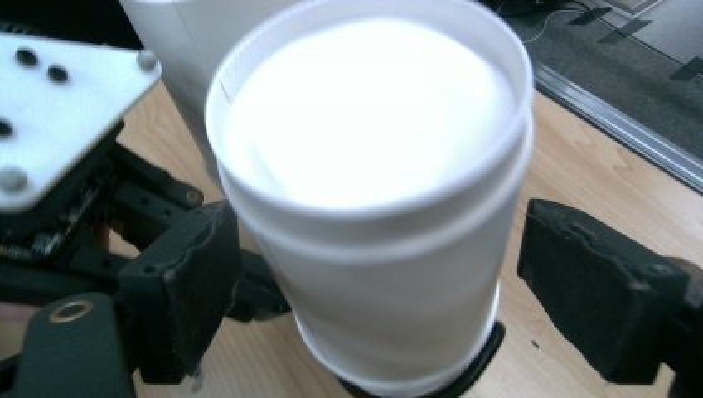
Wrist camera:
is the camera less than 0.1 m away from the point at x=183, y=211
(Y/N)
N.

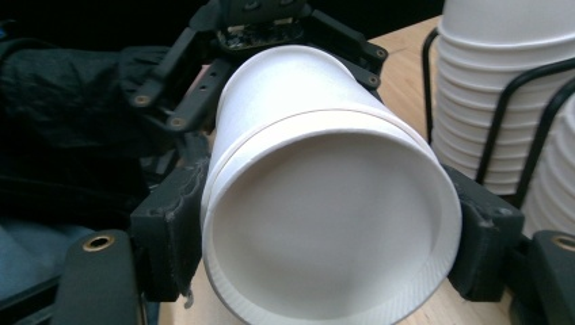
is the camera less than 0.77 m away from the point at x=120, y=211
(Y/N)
Y.

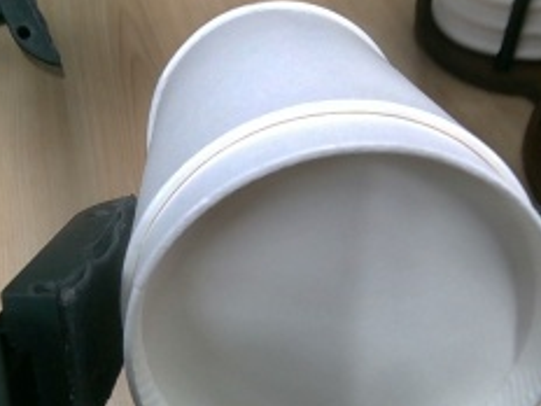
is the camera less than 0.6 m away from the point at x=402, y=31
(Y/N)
Y.

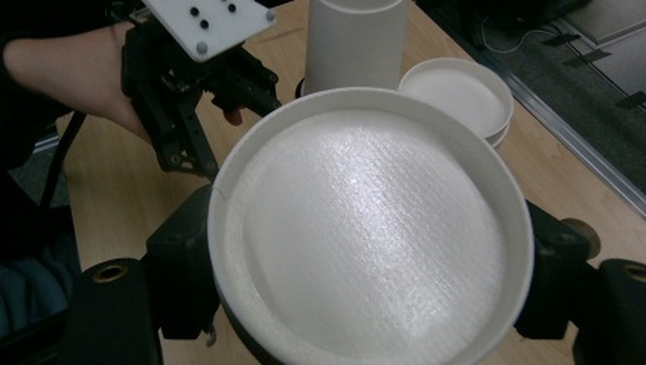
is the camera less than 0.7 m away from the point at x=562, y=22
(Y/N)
N.

